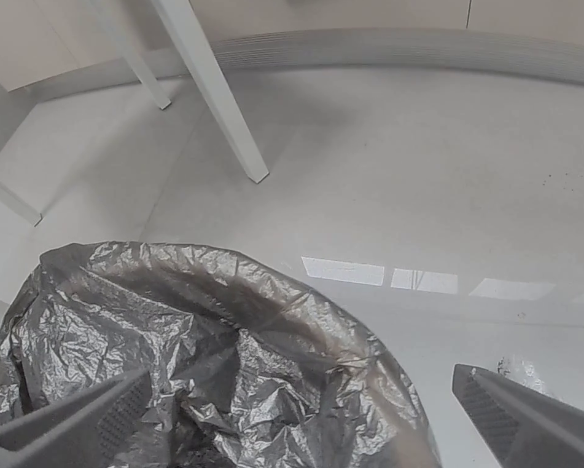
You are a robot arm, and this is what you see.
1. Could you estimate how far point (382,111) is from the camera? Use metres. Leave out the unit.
0.496
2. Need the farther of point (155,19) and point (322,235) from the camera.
point (155,19)
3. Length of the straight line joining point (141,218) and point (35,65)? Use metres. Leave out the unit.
0.617
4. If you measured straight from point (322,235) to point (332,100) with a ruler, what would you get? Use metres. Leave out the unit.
0.268
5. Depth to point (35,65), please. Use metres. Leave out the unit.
0.632
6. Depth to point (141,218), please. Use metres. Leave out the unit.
0.495
